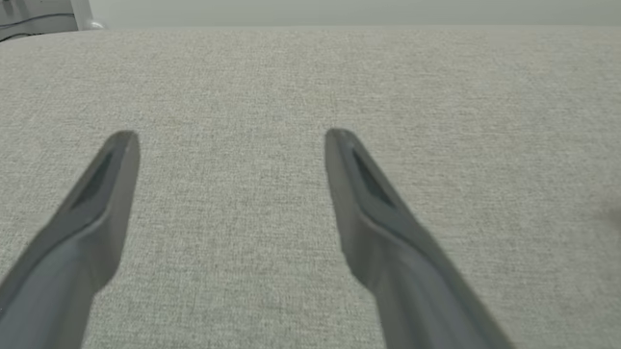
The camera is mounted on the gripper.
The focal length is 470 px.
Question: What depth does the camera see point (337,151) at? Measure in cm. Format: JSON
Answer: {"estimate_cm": 10.1}

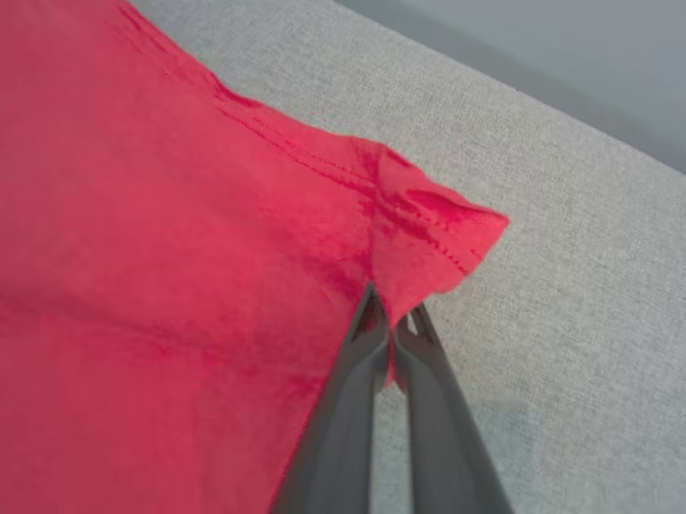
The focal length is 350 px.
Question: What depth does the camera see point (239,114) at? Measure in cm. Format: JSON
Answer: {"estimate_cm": 18.0}

